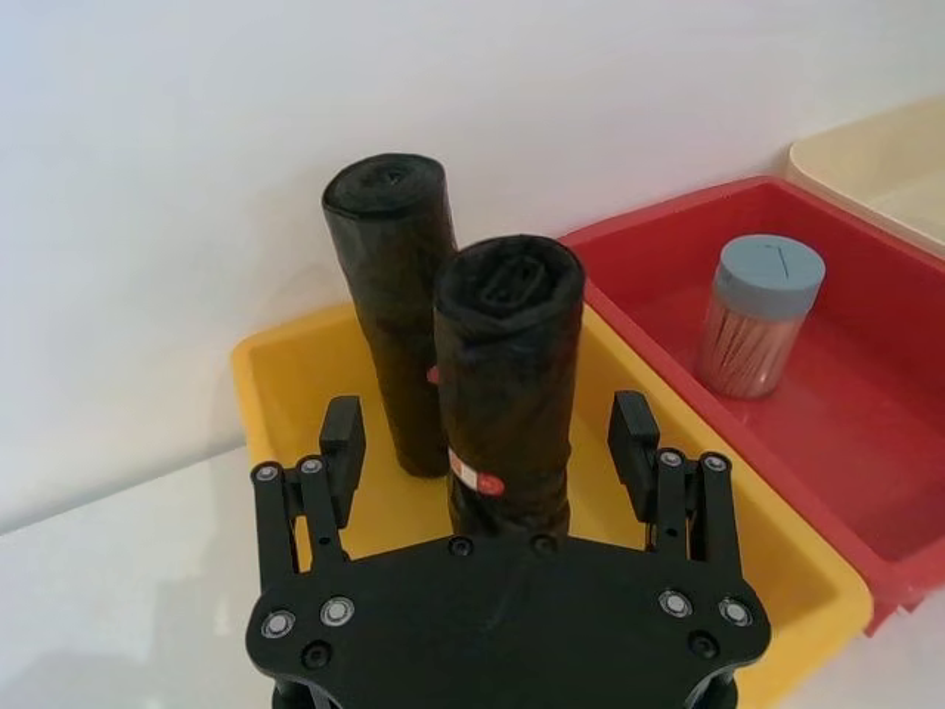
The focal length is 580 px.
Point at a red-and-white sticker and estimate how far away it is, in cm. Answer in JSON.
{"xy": [490, 486], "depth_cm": 19.9}
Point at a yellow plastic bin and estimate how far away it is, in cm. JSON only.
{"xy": [290, 368], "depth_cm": 32.5}
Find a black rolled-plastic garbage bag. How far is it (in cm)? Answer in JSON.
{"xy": [386, 206], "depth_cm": 21.2}
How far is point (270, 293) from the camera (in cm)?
31.1
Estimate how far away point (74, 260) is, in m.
0.257
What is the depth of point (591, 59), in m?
0.312
